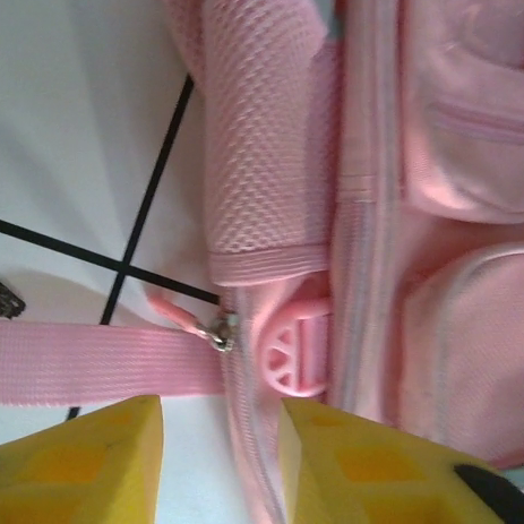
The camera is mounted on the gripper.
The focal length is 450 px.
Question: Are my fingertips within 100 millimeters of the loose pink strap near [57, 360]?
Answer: Yes.

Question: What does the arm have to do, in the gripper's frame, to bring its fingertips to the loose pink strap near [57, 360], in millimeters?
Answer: Measured from the fingertips in the gripper's own frame, the loose pink strap near [57, 360] lies 54 millimeters left, 28 millimeters down and 51 millimeters forward.

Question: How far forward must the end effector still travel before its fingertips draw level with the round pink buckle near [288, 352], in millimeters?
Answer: 51 millimeters ahead.

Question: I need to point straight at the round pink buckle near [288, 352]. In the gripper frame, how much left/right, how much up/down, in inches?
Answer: Move the gripper 0.9 inches right and 0.9 inches down.

